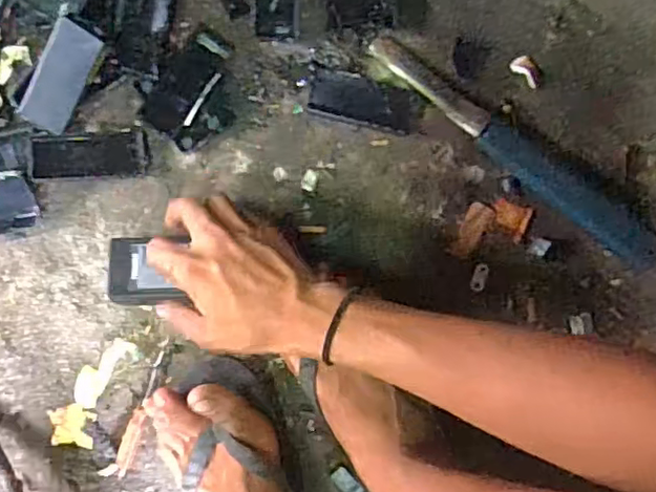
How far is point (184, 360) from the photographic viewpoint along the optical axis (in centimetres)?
54.4

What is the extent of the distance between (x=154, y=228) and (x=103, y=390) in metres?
0.147

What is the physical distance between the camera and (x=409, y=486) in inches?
17.36

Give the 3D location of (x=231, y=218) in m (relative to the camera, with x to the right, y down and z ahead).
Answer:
(-0.072, -0.020, 0.464)

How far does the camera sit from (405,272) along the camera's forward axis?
560mm

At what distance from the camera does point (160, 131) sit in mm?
520

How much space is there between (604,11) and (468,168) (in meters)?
0.176

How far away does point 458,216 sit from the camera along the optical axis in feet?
1.852

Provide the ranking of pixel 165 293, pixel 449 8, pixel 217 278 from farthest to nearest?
pixel 449 8
pixel 165 293
pixel 217 278

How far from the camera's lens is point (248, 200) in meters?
0.544

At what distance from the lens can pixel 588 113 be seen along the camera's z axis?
0.574 meters

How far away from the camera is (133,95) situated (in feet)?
1.678

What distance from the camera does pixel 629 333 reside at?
0.582 m

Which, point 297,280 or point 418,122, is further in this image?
point 418,122

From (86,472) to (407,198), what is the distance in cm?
36.9

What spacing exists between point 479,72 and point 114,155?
31.0 centimetres

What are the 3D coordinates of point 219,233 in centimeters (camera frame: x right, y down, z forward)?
(-7.7, -0.9, 44.5)

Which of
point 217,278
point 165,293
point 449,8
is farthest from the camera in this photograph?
point 449,8

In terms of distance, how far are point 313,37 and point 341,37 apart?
0.077 ft

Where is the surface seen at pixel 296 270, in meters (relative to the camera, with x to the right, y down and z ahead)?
(-0.023, 0.017, 0.438)

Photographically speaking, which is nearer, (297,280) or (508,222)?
(297,280)

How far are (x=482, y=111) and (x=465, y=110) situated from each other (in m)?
0.014
